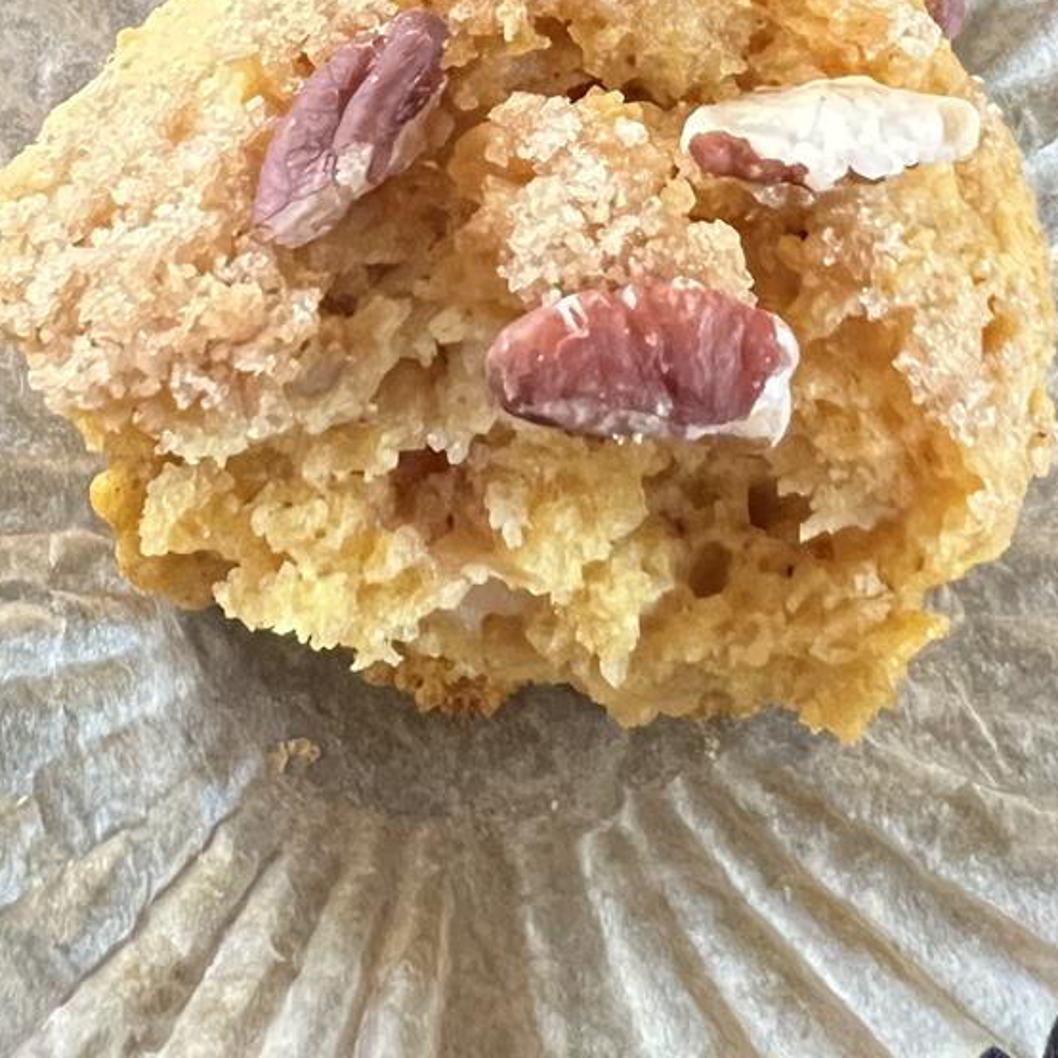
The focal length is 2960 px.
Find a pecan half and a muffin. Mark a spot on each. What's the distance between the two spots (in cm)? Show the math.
Pecan half: at (648, 365), depth: about 18.4 cm
Muffin: at (552, 285), depth: about 18.8 cm
Difference in the image plane: about 0.8 cm
Depth difference = 18.8 - 18.4 = 0.4 cm
Distance = sqrt(difference in the image plane^2 + depth difference^2) = sqrt(0.8^2 + 0.4^2) = 0.9 cm
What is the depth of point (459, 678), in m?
0.216
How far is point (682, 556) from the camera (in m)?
0.204
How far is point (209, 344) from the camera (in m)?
0.189
